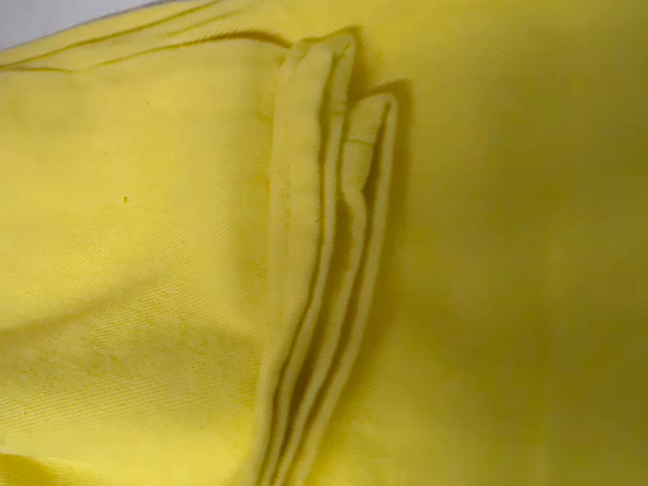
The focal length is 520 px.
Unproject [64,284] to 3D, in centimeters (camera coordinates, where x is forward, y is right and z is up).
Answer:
(17.5, -9.6, -1.4)

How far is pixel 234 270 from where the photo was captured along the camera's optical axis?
0.160m

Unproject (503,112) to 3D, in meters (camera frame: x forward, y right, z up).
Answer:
(0.154, 0.044, 0.031)

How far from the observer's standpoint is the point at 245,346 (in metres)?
0.155

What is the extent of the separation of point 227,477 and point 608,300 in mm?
109

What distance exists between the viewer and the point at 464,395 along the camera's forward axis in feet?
0.500

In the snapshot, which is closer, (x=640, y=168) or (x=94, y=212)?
(x=640, y=168)

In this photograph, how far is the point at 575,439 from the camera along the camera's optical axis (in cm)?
14.7

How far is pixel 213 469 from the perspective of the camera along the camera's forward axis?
15.0cm

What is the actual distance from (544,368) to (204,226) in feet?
0.333

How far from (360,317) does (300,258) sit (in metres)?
0.023

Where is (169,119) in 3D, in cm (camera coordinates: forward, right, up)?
(17.5, -5.4, 4.0)

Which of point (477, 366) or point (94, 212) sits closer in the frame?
point (477, 366)

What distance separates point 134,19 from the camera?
0.617 ft

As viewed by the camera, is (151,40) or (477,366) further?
(151,40)

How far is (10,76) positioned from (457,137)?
176 mm

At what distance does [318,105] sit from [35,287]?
0.394 feet

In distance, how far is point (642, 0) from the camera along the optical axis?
0.488ft

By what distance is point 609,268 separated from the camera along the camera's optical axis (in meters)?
0.146

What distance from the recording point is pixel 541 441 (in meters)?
0.149
